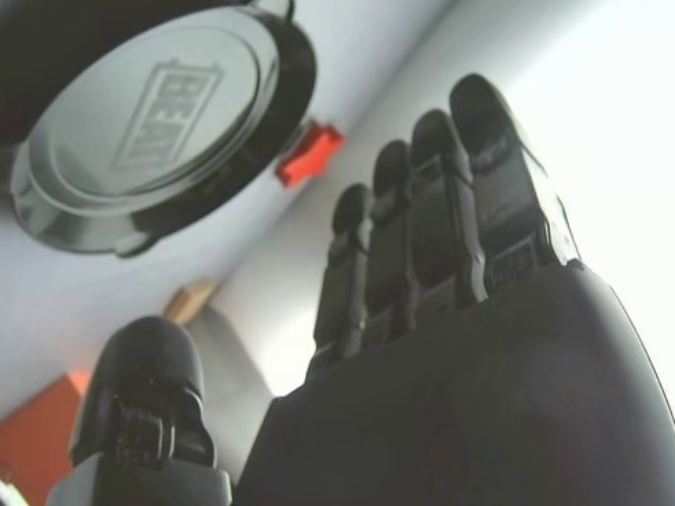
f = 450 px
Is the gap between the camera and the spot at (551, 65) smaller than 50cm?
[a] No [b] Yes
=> b
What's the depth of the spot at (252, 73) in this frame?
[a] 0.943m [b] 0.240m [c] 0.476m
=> b
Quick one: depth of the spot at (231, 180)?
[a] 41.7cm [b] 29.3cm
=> b
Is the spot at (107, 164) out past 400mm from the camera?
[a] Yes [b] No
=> b
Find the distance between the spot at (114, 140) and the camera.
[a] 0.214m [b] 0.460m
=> a
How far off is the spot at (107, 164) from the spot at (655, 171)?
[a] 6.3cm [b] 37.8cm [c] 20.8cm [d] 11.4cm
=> b
